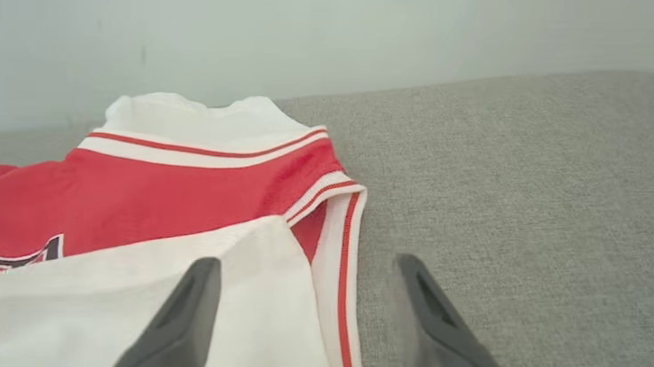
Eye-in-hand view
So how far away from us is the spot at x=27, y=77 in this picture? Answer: Its depth is about 479 millimetres.
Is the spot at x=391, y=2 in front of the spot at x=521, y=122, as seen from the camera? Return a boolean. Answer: False
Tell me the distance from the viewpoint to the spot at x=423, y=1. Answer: The camera is 449 millimetres from the spot at x=423, y=1.
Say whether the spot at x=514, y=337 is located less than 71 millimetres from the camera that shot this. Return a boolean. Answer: False
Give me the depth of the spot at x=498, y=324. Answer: Looks like 164 millimetres.
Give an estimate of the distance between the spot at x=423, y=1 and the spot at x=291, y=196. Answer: The distance is about 314 millimetres.
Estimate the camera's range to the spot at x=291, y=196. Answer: Estimated at 216 millimetres.
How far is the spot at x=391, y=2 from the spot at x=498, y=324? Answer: They're about 365 millimetres apart.
